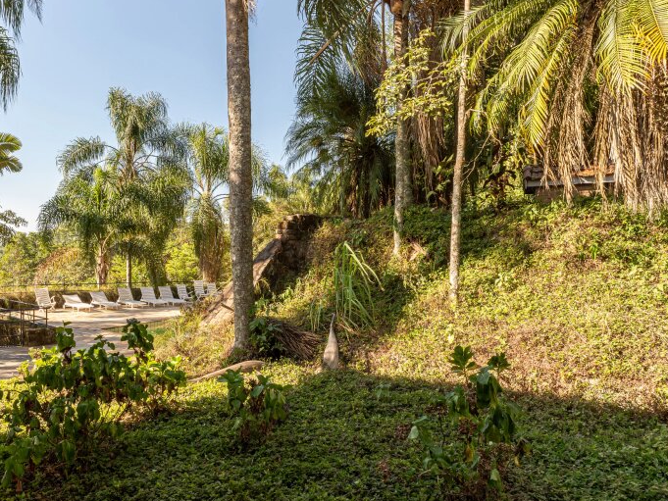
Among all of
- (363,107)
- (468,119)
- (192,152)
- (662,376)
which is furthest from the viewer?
(192,152)

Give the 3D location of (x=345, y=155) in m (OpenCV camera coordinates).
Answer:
(0.12, -2.49, 12.33)

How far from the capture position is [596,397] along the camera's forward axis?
17.1ft

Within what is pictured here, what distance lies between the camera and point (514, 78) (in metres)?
7.25

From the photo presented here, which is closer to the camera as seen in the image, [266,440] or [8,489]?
[8,489]

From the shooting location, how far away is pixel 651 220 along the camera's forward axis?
7.87 metres

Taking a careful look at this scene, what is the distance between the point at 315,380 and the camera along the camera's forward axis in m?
5.56

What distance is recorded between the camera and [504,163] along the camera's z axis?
10231mm

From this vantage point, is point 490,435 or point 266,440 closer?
point 490,435

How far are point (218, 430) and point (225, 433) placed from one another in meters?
0.10

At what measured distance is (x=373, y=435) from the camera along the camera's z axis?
3.95 metres

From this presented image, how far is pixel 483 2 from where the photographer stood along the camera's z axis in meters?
8.82

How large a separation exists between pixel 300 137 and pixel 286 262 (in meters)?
5.73

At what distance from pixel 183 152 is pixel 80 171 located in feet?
15.6

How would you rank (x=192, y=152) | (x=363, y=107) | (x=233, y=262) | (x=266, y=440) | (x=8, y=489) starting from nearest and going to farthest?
(x=8, y=489), (x=266, y=440), (x=233, y=262), (x=363, y=107), (x=192, y=152)

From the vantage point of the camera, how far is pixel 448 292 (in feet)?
25.1

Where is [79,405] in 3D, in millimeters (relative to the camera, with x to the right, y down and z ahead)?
(-1823, 1111, 2895)

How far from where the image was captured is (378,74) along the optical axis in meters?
10.2

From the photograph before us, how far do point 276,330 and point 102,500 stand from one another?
13.4 ft

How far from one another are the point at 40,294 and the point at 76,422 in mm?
16552

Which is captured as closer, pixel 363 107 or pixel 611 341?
pixel 611 341

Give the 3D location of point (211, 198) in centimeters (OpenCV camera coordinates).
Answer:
(-610, -248, 2109)

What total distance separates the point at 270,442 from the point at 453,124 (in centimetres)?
778
